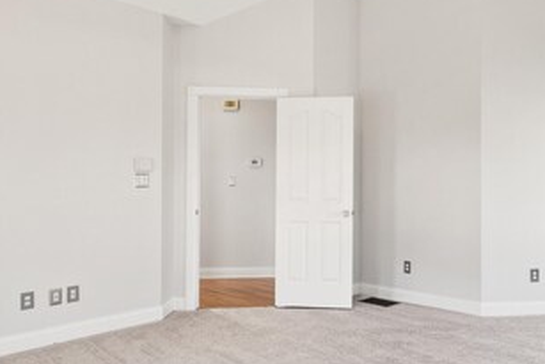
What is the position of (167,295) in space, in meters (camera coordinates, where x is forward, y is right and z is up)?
(4.80, -0.87, -1.00)

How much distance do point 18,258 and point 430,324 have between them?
9.99ft

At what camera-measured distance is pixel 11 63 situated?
13.0 feet

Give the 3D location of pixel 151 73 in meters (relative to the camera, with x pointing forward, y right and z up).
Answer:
(4.60, -0.96, 0.91)

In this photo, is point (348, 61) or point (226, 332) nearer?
point (226, 332)

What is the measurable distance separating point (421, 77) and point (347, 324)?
236cm

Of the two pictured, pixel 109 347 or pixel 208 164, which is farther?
pixel 208 164

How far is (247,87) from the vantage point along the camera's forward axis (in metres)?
4.92

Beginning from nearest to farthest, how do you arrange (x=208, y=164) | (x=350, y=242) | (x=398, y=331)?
(x=398, y=331)
(x=350, y=242)
(x=208, y=164)

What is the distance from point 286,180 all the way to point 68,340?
211cm

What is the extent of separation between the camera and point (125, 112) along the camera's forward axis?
14.7 ft

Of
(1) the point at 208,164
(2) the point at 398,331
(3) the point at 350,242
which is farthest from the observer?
(1) the point at 208,164

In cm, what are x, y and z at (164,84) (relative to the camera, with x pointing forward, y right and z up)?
(470, -88, 84)

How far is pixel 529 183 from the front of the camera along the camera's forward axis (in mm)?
4104

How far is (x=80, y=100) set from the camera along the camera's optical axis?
13.9 ft

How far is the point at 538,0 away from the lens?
408cm

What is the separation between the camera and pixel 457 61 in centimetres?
437

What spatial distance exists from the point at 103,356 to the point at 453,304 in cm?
278

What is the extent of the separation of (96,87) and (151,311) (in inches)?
73.0

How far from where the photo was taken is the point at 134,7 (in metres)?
4.50

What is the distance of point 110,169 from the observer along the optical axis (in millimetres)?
4405

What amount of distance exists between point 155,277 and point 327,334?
1599mm
